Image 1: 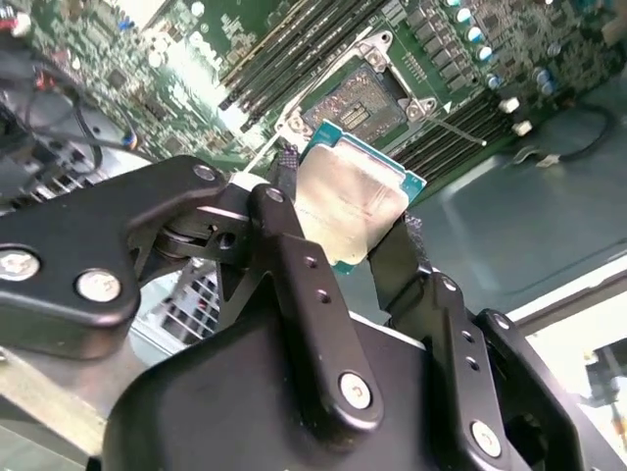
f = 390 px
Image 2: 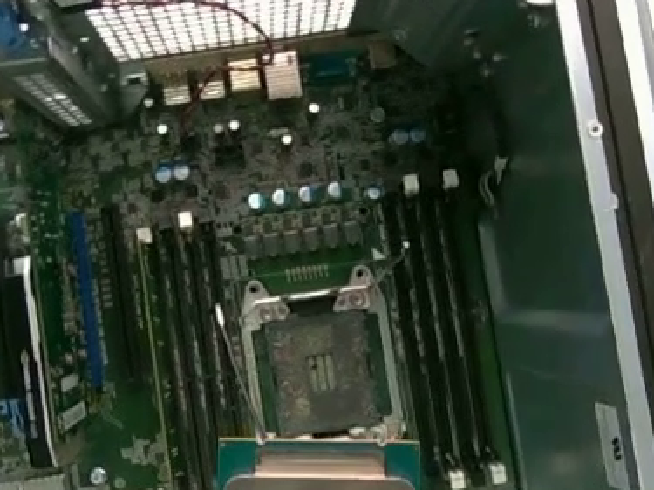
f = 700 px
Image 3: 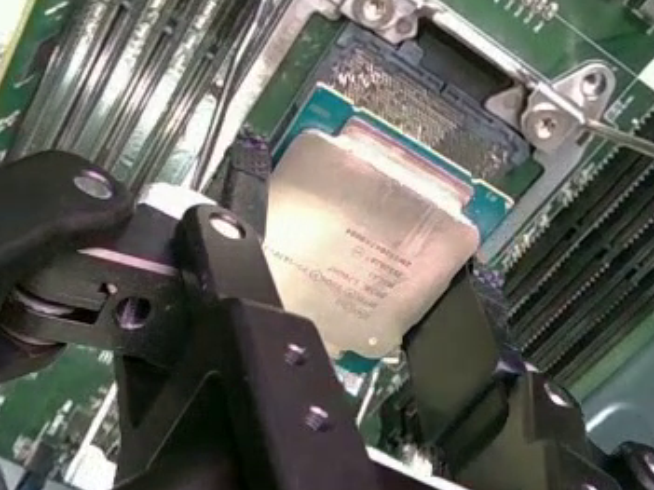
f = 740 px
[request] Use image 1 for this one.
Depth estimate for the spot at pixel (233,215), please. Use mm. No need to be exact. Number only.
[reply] 102
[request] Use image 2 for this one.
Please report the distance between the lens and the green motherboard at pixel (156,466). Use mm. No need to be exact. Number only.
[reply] 347
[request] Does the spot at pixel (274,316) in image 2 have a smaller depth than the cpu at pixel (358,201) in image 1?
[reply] no
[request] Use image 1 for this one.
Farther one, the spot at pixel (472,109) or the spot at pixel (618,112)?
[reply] spot at pixel (472,109)
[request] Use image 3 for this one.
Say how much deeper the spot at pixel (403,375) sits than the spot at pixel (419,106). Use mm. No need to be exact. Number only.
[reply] 38
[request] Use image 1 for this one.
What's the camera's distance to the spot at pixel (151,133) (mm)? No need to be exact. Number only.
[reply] 297
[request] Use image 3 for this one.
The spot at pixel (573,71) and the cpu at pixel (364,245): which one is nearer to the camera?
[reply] cpu at pixel (364,245)
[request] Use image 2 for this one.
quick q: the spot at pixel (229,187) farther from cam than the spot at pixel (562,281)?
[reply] yes
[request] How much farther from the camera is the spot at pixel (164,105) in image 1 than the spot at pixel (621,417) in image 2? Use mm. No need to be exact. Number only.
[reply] 52
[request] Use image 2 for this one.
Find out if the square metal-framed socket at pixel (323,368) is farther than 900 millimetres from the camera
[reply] no
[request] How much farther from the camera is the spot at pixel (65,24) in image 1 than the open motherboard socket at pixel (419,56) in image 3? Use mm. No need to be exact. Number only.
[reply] 94
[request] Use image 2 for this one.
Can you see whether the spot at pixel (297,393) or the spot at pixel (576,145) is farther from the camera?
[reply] spot at pixel (297,393)
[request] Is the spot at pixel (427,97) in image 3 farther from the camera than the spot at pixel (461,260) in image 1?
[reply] no
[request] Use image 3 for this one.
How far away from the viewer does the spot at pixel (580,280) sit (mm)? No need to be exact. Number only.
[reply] 189
